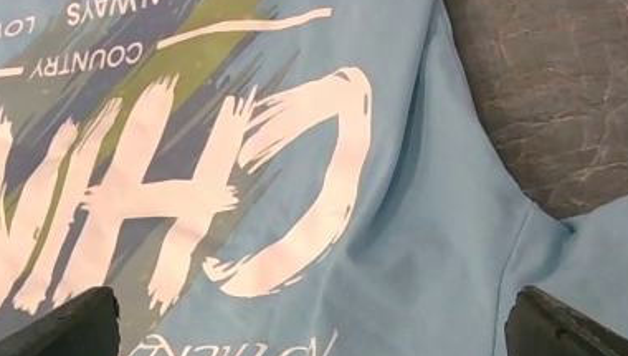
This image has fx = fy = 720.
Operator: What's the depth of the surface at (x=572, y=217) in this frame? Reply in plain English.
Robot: 24.9 cm.
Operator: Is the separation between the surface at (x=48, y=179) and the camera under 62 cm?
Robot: Yes
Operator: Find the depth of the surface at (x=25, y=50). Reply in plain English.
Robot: Close to 40.6 cm.
